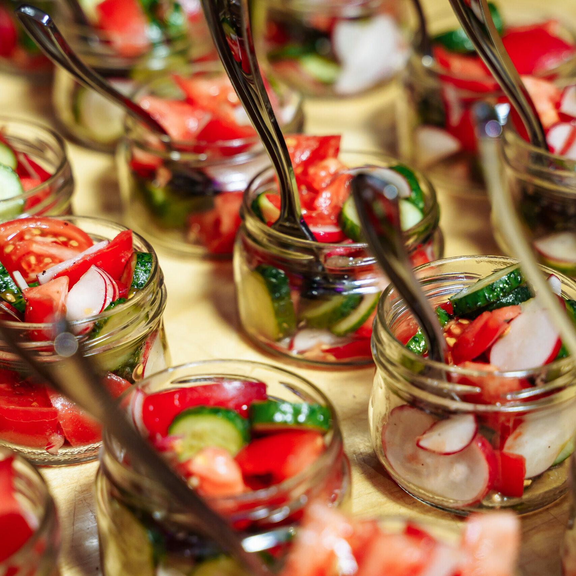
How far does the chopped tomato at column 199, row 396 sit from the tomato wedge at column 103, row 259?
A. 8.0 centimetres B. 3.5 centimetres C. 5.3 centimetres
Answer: A
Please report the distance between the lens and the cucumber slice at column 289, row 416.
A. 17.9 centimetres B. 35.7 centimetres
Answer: B
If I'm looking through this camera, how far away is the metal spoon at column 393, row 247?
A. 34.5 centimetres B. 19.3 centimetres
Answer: A
